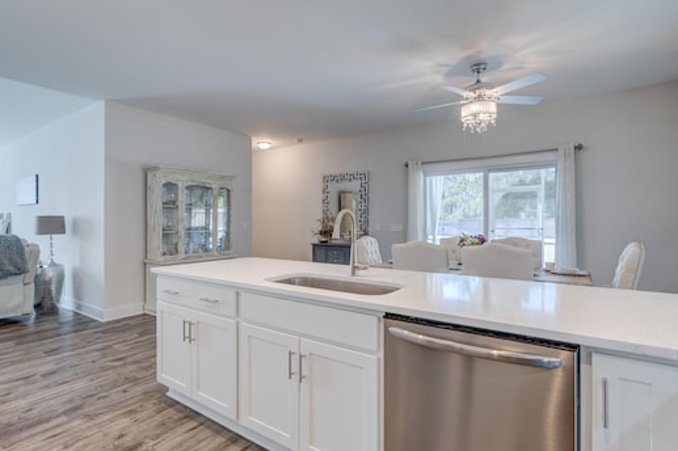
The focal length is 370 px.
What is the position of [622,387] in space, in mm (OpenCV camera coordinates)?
(806, 466, 1138)

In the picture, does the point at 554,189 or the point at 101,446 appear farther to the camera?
the point at 554,189

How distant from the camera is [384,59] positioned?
3269mm

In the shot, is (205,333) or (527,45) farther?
(527,45)

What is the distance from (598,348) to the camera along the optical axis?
1160 millimetres

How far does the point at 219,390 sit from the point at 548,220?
14.5ft

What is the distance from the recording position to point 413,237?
555 cm

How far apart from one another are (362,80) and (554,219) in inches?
116

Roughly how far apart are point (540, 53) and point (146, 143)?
4.45 metres

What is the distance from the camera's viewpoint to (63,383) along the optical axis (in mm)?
2612

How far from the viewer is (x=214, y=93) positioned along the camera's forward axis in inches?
158

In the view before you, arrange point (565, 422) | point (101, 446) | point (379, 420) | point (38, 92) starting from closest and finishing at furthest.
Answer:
1. point (565, 422)
2. point (379, 420)
3. point (101, 446)
4. point (38, 92)

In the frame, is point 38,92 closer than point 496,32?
No

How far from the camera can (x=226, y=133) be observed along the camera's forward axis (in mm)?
5728

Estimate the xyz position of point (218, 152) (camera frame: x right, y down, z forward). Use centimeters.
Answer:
(-190, -114, 560)

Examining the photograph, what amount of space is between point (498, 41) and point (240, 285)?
2.72 metres

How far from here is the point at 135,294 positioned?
14.8 ft

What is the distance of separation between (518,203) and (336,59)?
321 cm

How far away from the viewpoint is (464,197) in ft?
17.7

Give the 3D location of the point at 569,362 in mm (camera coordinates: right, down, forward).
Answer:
(692, 416, 1186)

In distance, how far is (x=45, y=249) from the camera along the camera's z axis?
16.8ft

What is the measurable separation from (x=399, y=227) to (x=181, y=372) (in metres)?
4.17

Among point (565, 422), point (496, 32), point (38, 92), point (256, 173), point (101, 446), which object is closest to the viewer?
point (565, 422)
